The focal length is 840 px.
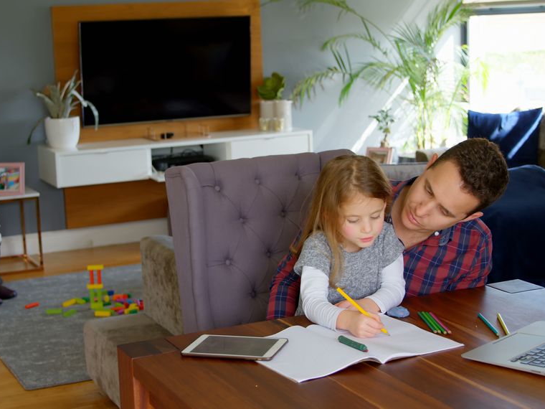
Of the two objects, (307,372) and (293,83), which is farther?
(293,83)

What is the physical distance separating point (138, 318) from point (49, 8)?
3.17 meters

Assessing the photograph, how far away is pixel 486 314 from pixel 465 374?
37 centimetres

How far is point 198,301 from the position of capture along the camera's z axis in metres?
2.37

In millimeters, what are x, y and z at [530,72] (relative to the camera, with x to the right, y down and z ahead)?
(2046, -1052, 6765)

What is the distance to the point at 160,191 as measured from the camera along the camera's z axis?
605 centimetres

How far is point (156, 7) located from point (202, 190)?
3.82m

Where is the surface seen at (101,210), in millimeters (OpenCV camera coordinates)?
(-1215, 43, 5890)

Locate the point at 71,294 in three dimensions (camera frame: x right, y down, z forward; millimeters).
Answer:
(-1136, 509, 4674)

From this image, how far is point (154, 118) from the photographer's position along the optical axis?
5.93 m

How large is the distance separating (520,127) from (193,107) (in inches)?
89.5

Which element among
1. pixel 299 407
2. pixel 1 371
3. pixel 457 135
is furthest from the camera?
pixel 457 135

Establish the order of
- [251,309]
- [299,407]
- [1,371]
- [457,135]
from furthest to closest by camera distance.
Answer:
[457,135], [1,371], [251,309], [299,407]

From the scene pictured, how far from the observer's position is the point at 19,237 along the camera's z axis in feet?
18.4

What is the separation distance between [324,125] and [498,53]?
5.24 ft

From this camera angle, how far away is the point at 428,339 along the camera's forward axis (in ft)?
5.52

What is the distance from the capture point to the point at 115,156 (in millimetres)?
5512

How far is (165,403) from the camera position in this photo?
152 centimetres

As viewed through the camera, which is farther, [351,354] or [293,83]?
[293,83]

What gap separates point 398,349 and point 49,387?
2129mm

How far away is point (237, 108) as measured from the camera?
624cm

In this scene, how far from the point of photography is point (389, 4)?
22.1 ft

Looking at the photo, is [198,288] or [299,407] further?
[198,288]
